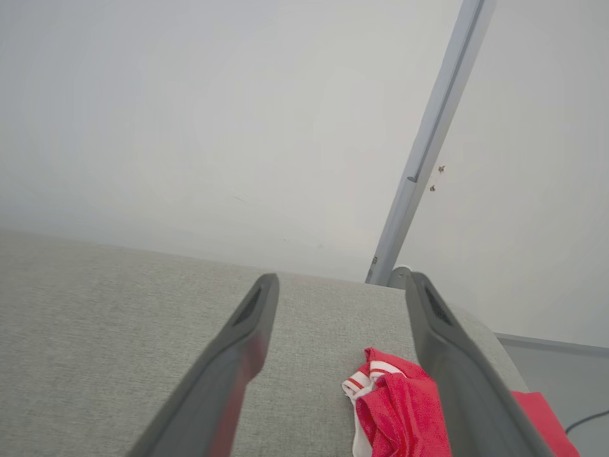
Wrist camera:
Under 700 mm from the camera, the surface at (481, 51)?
Yep.

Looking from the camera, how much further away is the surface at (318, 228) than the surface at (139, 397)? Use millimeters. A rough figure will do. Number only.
353

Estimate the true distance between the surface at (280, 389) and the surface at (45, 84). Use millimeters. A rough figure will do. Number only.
512

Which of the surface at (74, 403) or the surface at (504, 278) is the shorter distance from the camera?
surface at (74, 403)

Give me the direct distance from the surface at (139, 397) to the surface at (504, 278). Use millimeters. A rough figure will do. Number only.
761

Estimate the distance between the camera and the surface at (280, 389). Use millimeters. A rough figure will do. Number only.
266

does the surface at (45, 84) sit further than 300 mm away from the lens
Yep.

